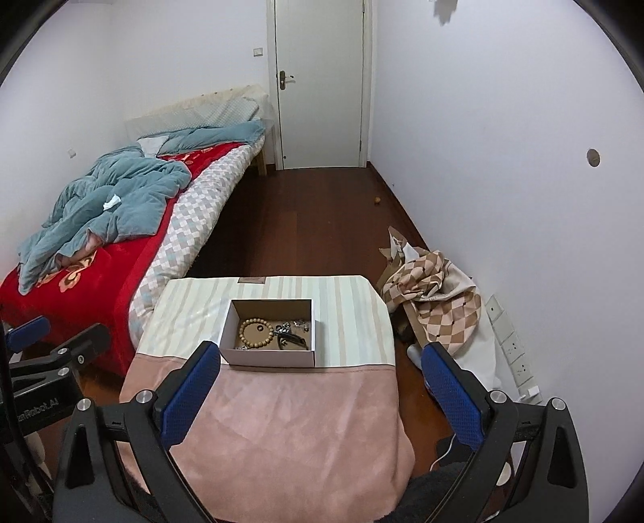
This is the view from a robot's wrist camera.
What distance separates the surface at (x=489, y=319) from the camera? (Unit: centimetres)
75.7 cm
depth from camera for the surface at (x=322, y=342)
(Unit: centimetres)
49.8 cm
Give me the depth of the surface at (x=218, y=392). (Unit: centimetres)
41.0 cm
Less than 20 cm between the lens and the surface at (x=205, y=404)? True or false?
False
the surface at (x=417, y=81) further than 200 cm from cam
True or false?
False
